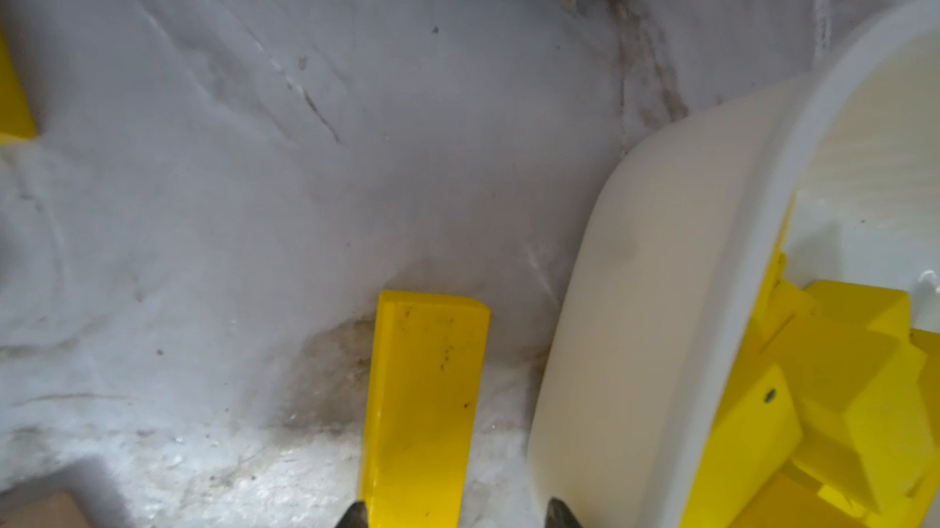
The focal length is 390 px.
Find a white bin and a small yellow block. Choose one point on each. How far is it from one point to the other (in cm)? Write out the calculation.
White bin: at (889, 220), depth ≈ 15.9 cm
Small yellow block: at (430, 329), depth ≈ 10.1 cm
Offset in the image plane ≈ 18.9 cm
Depth offset = 15.9 - 10.1 = 5.8 cm
Distance = √(offset in the image plane² + depth offset²) = √(18.9² + 5.8²) = 19.8 cm
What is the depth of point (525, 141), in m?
0.115
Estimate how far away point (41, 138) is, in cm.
8.2
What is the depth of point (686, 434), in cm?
6.7
